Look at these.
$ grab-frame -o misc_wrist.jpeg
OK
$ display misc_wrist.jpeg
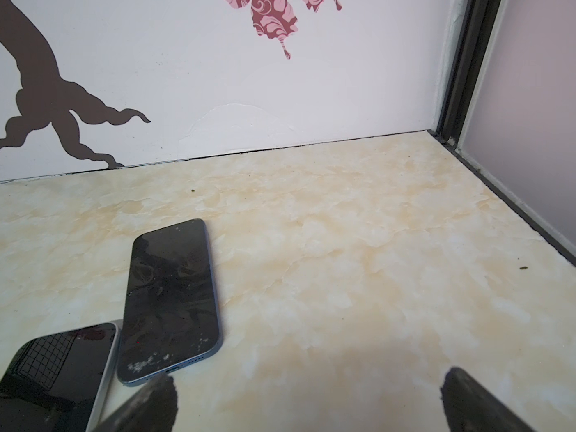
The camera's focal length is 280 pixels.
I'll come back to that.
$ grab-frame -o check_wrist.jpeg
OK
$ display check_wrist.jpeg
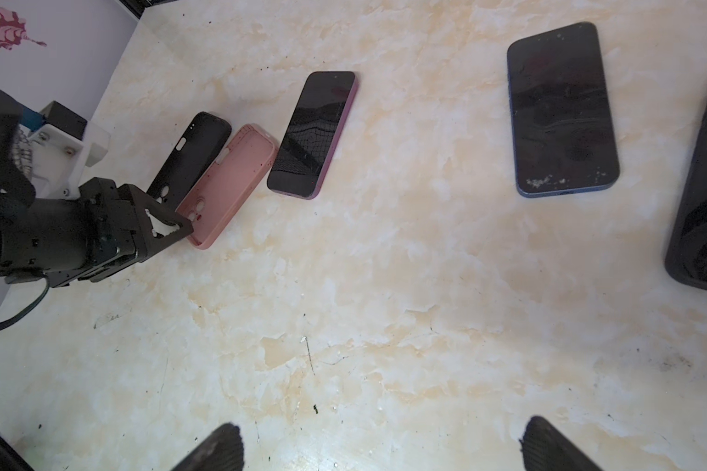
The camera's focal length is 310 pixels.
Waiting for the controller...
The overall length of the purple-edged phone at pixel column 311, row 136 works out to 14.8 cm.
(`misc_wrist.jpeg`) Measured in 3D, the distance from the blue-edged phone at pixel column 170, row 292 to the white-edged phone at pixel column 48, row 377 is 8.8 cm.
